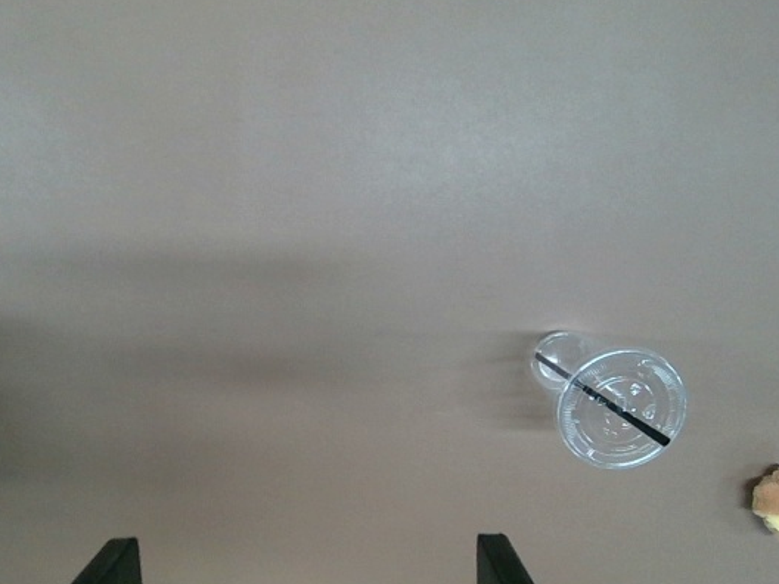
The left/right gap between the gripper fingers and the plastic cup measures 0.225 m to the right.
The estimated depth of the plastic cup from the camera is 0.440 m.
